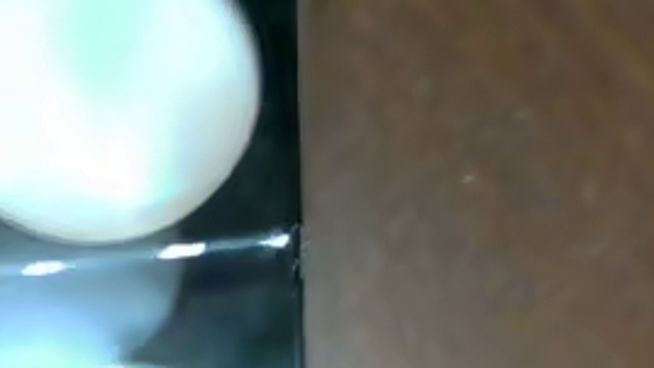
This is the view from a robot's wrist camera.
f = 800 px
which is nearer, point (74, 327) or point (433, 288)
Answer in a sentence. Measured from the camera, the closer of point (74, 327) and point (433, 288) is point (74, 327).
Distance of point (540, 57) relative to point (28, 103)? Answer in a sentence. A string stretched from point (28, 103) to point (540, 57) would measure 3.8 inches.
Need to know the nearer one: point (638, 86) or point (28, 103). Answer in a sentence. In this photo, of point (638, 86) and point (28, 103), the one closer to the camera is point (28, 103).
